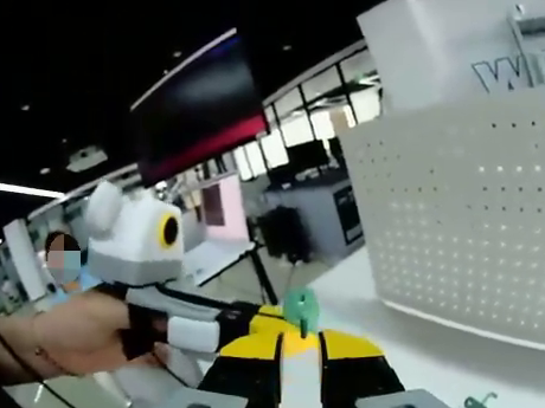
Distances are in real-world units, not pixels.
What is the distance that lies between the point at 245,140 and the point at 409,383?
26.15 inches

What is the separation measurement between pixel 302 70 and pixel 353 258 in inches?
166.34

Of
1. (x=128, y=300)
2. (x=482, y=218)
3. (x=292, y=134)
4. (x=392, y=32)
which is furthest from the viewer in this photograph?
(x=292, y=134)

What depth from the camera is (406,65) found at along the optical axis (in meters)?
2.08

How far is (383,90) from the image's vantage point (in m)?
2.44

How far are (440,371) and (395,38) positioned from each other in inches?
115.29

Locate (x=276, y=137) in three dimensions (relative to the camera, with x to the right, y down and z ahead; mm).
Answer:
(75, -1490, 5519)

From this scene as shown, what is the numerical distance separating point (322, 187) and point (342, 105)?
85.64 inches

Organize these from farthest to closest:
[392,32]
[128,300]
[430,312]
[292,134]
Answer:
[292,134] → [392,32] → [430,312] → [128,300]

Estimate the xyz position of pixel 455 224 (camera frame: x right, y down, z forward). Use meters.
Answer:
(0.254, 0.026, 0.283)

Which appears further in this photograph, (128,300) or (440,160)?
(440,160)

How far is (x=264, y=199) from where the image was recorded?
321.5 centimetres

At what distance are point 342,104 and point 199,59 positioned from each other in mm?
3711

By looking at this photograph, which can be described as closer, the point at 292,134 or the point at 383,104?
the point at 383,104

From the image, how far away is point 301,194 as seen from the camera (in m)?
2.67

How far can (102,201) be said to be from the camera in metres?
0.15

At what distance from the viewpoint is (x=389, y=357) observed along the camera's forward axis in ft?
1.08

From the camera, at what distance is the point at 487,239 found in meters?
0.24

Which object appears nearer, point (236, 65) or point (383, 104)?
point (236, 65)

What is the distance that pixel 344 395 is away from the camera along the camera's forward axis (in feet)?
0.18

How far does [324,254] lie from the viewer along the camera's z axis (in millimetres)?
2731

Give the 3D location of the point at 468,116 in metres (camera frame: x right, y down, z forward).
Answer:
(0.229, -0.110, 0.219)

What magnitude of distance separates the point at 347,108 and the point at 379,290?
3913mm
